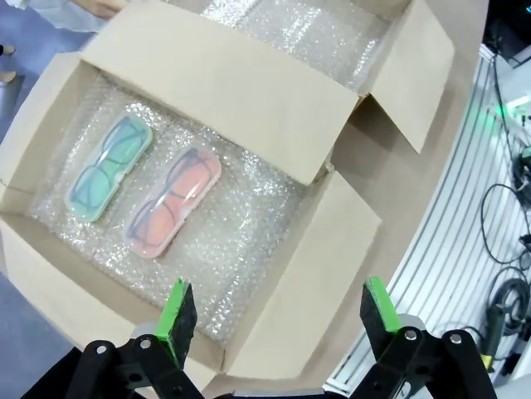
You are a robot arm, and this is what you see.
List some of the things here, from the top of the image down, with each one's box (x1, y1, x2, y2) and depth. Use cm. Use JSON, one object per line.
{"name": "bubble wrap", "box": [168, 0, 391, 91], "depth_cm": 43.2}
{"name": "cardboard box", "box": [0, 2, 380, 392], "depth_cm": 36.3}
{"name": "bubble wrap", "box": [29, 75, 306, 343], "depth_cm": 39.3}

